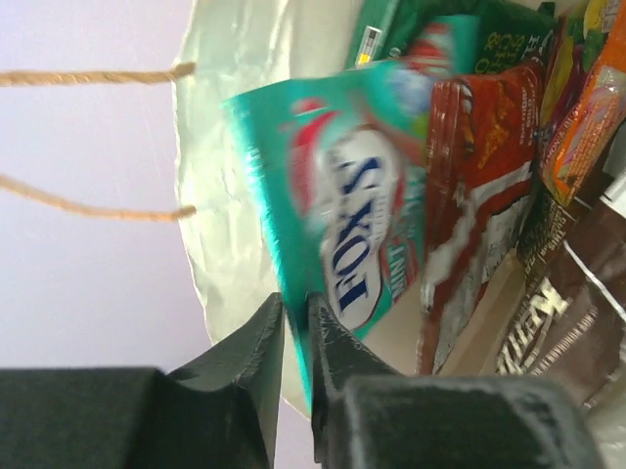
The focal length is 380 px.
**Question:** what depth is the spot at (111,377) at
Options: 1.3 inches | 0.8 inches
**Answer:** 1.3 inches

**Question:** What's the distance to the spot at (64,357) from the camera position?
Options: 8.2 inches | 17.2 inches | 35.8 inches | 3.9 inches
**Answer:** 17.2 inches

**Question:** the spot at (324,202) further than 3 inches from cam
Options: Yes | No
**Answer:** Yes

